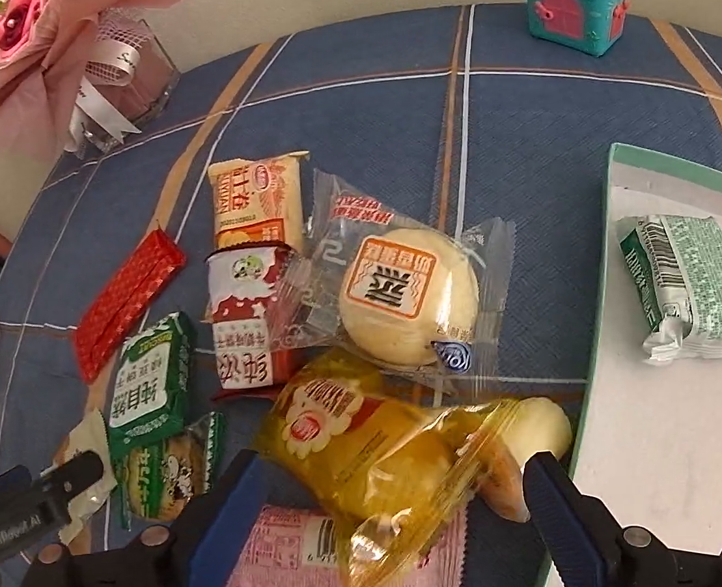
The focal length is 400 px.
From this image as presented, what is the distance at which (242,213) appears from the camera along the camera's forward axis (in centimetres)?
21.2

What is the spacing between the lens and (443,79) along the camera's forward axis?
0.856 ft

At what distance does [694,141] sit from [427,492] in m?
0.267

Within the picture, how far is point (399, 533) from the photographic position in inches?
3.92

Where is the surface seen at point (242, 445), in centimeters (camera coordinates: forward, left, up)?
(18.2, 6.0, -7.4)

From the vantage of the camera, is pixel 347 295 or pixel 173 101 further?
pixel 173 101

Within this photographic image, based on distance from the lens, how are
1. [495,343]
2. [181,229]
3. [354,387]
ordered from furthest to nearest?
[181,229] > [495,343] > [354,387]

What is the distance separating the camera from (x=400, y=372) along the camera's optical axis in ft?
0.501

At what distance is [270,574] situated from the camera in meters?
0.117

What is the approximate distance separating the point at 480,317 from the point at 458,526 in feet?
0.258

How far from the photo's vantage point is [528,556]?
123 mm

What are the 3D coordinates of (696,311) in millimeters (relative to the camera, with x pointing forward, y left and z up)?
(118, -132, -2)

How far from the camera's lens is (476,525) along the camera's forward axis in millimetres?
135

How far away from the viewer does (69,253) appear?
33.4cm

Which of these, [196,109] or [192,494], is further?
[196,109]

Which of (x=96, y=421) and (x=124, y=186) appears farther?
(x=124, y=186)

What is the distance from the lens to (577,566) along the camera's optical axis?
6.0 centimetres

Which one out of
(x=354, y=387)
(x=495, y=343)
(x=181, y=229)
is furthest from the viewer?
(x=181, y=229)

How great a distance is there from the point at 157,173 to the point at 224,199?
16.8 centimetres

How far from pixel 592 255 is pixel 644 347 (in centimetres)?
5.7

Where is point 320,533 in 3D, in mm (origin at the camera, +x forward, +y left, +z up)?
(125, 16, -85)

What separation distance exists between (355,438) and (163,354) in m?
0.126

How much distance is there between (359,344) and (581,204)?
0.140 meters
